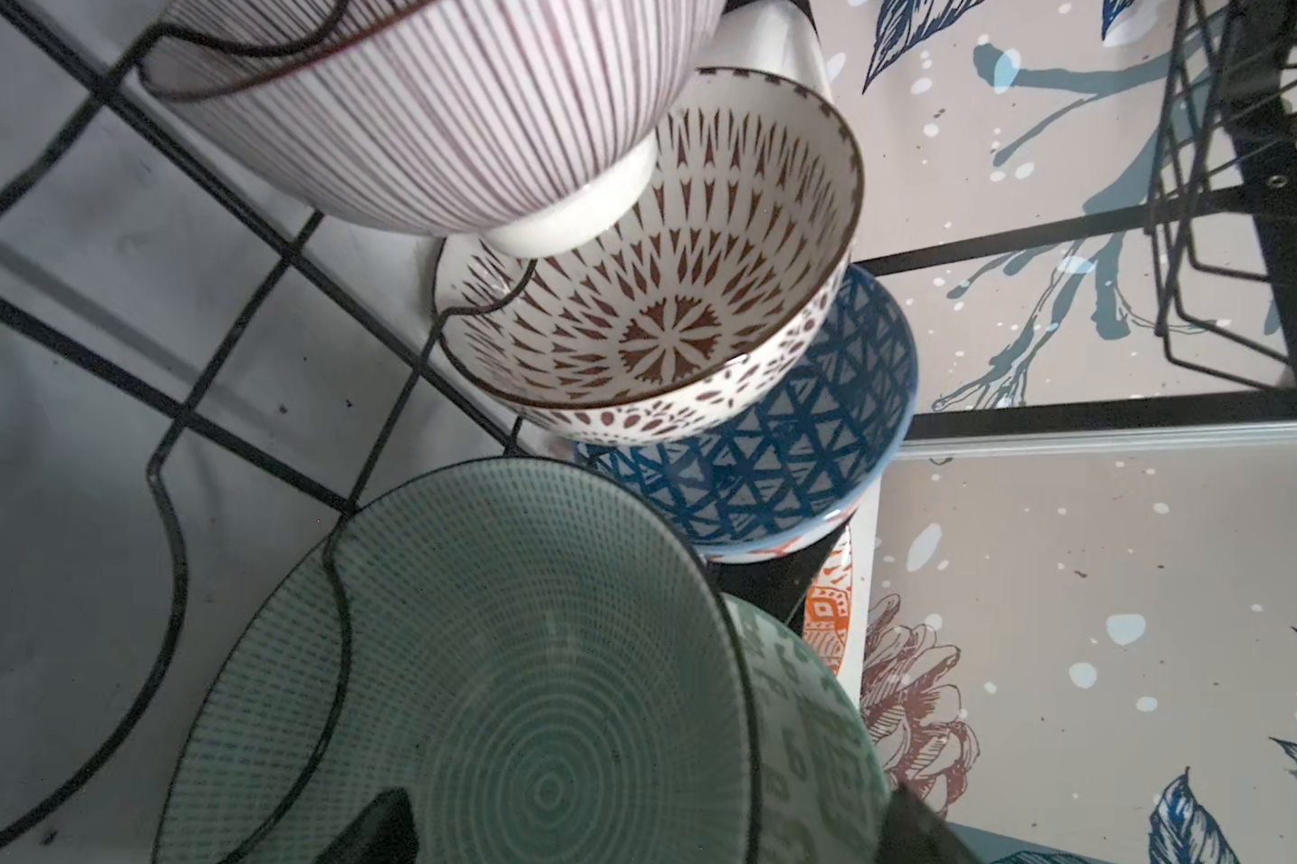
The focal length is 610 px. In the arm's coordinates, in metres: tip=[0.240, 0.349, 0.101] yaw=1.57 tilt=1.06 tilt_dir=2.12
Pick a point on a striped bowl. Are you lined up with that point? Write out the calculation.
Striped bowl: at (441, 97)
Where the gripper would land if lowered straight down: (642, 822)
Offset right in the image ≈ -0.023 m
Offset up in the image ≈ 0.099 m
Image right, in the arm's axes = (cos(yaw), sin(yaw)) = (cos(1.57), sin(1.57)) = (0.001, 1.000)
Image up, in the arm's axes = (-sin(yaw), cos(yaw)) = (-1.000, 0.001)
Move = offset right × image right + offset up × image up = -0.023 × (0.001, 1.000) + 0.099 × (-1.000, 0.001) = (-0.099, -0.023) m
Goal = tip + move = (0.240, 0.349) + (-0.099, -0.023) = (0.141, 0.326) m
Distance to move = √((-0.099)² + (-0.023)²) = 0.102 m
Lined up (within 0.02 m)? 0.102 ≥ 0.02, so no
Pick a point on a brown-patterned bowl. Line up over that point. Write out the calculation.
Brown-patterned bowl: at (677, 314)
Where the gripper would land if lowered straight down: (642, 822)
Offset right in the image ≈ 0.096 m
Offset up in the image ≈ 0.099 m
Image right, in the arm's axes = (cos(yaw), sin(yaw)) = (cos(1.57), sin(1.57)) = (0.001, 1.000)
Image up, in the arm's axes = (-sin(yaw), cos(yaw)) = (-1.000, 0.001)
Move = offset right × image right + offset up × image up = 0.096 × (0.001, 1.000) + 0.099 × (-1.000, 0.001) = (-0.099, 0.096) m
Goal = tip + move = (0.240, 0.349) + (-0.099, 0.096) = (0.141, 0.445) m
Distance to move = √((-0.099)² + 0.096²) = 0.138 m
Lined up already (within 0.02 m)? 0.138 ≥ 0.02, so no
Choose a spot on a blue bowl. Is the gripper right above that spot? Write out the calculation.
Blue bowl: at (799, 446)
Where the gripper would land if lowered straight down: (642, 822)
Offset right in the image ≈ 0.111 m
Offset up in the image ≈ 0.058 m
Image right, in the arm's axes = (cos(yaw), sin(yaw)) = (cos(1.57), sin(1.57)) = (0.001, 1.000)
Image up, in the arm's axes = (-sin(yaw), cos(yaw)) = (-1.000, 0.001)
Move = offset right × image right + offset up × image up = 0.111 × (0.001, 1.000) + 0.058 × (-1.000, 0.001) = (-0.058, 0.111) m
Goal = tip + move = (0.240, 0.349) + (-0.058, 0.111) = (0.182, 0.460) m
Distance to move = √((-0.058)² + 0.111²) = 0.125 m
Lined up (within 0.02 m)? 0.125 ≥ 0.02, so no
